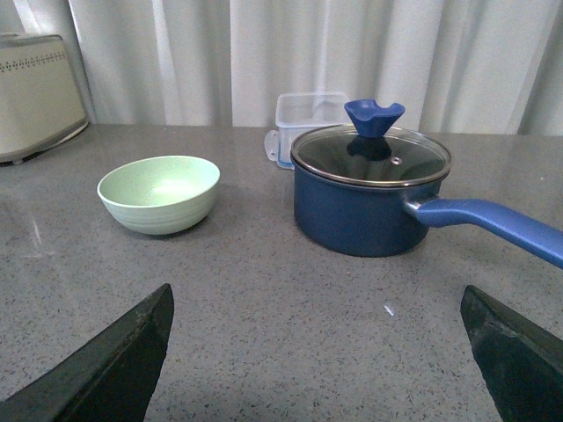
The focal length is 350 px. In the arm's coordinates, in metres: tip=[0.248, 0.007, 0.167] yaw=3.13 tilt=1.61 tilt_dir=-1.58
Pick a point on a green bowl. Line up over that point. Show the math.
Green bowl: at (159, 195)
Spot straight below the gripper: below the image
Error right in the image ≈ -0.171 m
Error up in the image ≈ 0.330 m
Image right, in the arm's axes = (cos(yaw), sin(yaw)) = (cos(3.13), sin(3.13)) = (-1.000, 0.012)
Image up, in the arm's axes = (-sin(yaw), cos(yaw)) = (-0.012, -1.000)
Move = error right · image right + error up · image up = -0.171 · (-1.000, 0.012) + 0.330 · (-0.012, -1.000) = (0.167, -0.332) m
Goal = tip + move = (0.248, 0.007) + (0.167, -0.332) = (0.415, -0.325) m
Distance to move = √(0.167² + (-0.332)²) = 0.372 m
Lined up before the move (within 0.02 m)? 0.372 ≥ 0.02, so no
